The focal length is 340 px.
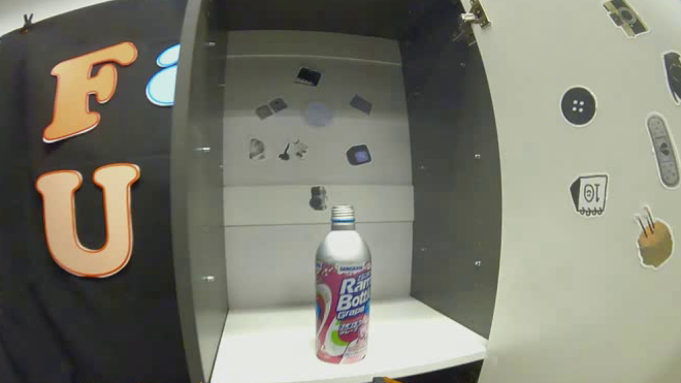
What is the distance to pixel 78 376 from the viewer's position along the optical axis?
1.952 feet

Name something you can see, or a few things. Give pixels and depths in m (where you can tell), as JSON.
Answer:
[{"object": "white shelf", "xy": [271, 356], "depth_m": 0.353}, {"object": "grey cabinet", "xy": [195, 170]}]

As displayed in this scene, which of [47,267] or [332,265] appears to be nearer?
[332,265]

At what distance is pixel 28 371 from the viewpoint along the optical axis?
50.7 centimetres

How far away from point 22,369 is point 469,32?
1.436m

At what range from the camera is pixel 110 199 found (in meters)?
0.691

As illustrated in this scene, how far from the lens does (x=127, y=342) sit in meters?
0.659

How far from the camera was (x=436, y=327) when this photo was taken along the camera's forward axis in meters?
0.450

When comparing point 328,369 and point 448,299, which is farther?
point 448,299

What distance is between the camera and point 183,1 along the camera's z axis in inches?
33.05

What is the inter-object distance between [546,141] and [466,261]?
0.802ft

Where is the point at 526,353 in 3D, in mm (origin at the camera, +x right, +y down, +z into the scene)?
(225, 194, 292)

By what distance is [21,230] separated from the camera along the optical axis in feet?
1.999

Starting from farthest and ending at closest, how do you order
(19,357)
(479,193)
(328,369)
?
1. (19,357)
2. (479,193)
3. (328,369)

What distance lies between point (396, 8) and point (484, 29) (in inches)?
9.40

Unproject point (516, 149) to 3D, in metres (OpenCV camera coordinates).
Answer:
(0.213, -0.064, 0.357)

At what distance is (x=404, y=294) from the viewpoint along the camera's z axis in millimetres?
639

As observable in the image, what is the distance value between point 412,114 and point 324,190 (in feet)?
0.842
